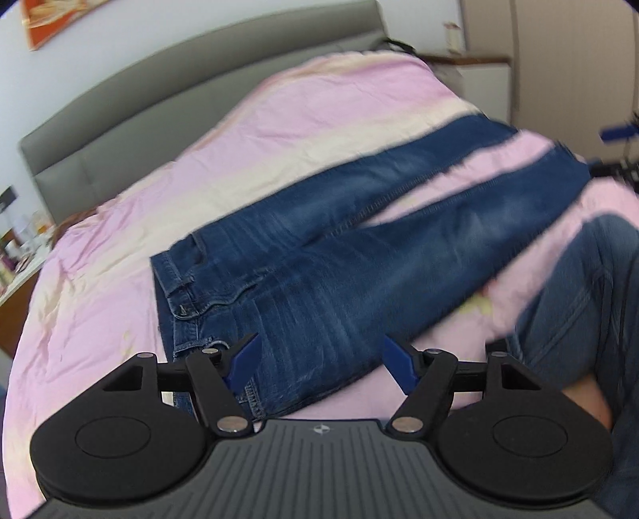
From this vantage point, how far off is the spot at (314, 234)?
The spot at (314, 234) lies at roughly 48.9 centimeters from the camera.
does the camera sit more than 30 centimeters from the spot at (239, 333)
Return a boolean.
True
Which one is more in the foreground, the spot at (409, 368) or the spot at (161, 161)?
When the spot at (409, 368) and the spot at (161, 161) are compared by distance to the camera, the closer is the spot at (409, 368).
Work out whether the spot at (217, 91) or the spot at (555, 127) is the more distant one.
Measured from the camera, the farther of the spot at (217, 91) and the spot at (555, 127) is the spot at (555, 127).
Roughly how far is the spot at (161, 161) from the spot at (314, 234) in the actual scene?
The distance of the spot at (161, 161) from the spot at (314, 234) is about 90.0 centimeters.
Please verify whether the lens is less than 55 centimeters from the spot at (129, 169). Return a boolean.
False
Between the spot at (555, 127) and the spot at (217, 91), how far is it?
In the real scene, the spot at (217, 91) and the spot at (555, 127) are separated by 193.0 centimeters, point to point.
